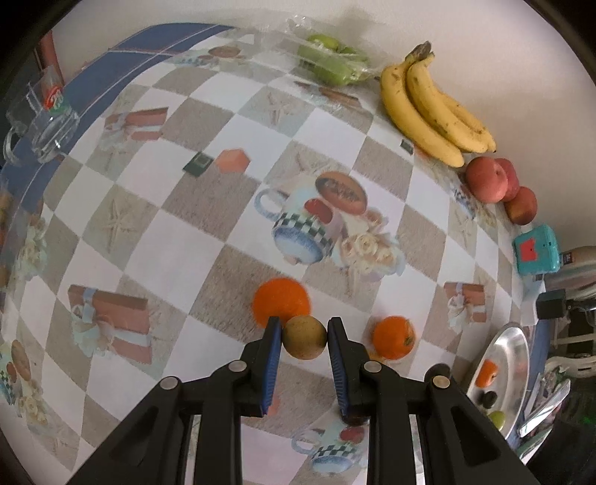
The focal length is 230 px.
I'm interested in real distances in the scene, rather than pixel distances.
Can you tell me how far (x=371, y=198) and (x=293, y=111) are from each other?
0.126 meters

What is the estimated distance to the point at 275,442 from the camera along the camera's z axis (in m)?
0.140

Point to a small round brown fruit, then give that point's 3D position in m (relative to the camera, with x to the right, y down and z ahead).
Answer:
(304, 337), at (0.001, 0.037, 0.110)

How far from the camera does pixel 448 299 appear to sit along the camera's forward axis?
0.210 meters

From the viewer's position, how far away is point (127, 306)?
0.448 feet

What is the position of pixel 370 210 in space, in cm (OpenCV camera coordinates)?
(6.4, -4.9, 20.5)

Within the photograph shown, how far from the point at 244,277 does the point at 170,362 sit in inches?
3.48

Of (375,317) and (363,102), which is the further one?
(363,102)

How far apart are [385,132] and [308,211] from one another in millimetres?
161

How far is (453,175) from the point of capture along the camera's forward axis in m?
0.262

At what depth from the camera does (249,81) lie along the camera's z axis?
203 millimetres

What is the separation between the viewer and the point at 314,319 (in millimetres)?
118

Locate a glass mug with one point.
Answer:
(45, 127)

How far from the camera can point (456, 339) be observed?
204 millimetres

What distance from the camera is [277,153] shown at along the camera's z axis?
194 mm

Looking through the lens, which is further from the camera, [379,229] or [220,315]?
[379,229]

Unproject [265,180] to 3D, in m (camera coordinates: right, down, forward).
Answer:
(-0.031, -0.070, 0.186)

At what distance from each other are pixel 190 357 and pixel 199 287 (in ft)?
0.171

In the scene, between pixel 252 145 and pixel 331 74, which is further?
pixel 331 74
